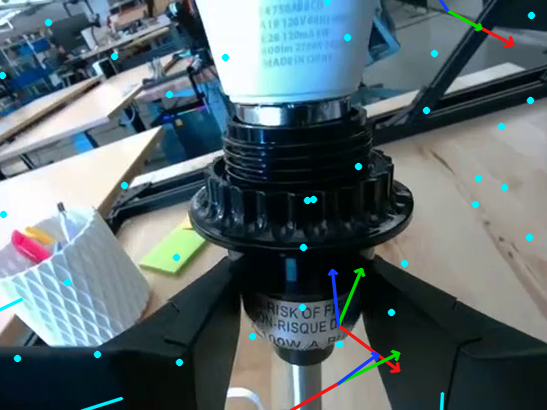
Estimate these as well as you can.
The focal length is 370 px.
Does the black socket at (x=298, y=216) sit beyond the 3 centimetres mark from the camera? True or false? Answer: True.
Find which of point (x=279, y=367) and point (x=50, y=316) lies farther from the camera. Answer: It's point (x=50, y=316).
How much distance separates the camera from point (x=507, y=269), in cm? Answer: That's 31.0 centimetres.
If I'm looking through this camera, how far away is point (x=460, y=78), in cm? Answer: Somewhere near 65.5 centimetres.
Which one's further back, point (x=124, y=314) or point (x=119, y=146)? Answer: Point (x=119, y=146) is further away.
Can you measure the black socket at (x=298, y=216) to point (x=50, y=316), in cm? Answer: Straight line: 36.1 centimetres.
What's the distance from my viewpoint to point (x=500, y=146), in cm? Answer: I'd estimate 46.1 centimetres.
